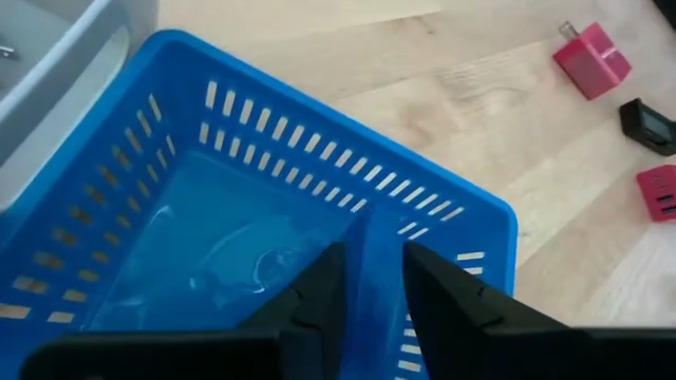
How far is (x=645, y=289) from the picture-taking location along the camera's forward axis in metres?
0.26

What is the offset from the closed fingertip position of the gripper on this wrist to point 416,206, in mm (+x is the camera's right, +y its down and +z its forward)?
(25, -13, 50)

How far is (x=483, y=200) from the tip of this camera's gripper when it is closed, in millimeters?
64

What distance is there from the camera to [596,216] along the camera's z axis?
26.3 cm

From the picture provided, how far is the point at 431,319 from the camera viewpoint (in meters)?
0.08

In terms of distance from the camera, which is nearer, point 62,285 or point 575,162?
point 62,285

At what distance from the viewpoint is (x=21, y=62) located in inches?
5.62

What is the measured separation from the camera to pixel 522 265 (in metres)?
0.22

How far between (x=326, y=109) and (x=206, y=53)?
45 mm

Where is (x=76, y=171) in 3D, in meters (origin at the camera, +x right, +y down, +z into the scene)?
(-0.070, -0.006, 0.090)

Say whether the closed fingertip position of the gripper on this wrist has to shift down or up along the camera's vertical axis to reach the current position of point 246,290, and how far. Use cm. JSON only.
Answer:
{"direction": "down", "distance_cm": 2.3}

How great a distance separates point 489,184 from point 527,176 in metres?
0.04

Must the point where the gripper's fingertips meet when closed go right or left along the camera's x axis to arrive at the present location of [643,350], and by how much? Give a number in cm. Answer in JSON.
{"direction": "right", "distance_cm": 2.1}

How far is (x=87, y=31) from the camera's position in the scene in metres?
0.08

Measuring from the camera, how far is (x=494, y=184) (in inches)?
9.09

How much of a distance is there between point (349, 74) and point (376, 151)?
3.73 inches

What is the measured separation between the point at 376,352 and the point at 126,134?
0.13 metres

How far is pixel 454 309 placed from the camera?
2.66 inches

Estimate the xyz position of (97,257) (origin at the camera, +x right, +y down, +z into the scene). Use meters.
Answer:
(-0.084, 0.022, 0.117)

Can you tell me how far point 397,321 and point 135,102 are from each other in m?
0.14

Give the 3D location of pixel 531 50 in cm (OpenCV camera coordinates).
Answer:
(17.2, -12.9, 30.6)

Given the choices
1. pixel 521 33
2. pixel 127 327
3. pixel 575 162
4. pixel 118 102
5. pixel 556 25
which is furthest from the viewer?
pixel 556 25

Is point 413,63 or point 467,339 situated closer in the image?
point 467,339

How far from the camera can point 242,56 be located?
0.19m

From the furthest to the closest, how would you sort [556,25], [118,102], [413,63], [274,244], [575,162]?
[556,25] > [575,162] > [413,63] > [274,244] > [118,102]

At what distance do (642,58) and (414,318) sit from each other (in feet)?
1.60

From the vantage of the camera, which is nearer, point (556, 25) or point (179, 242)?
point (179, 242)
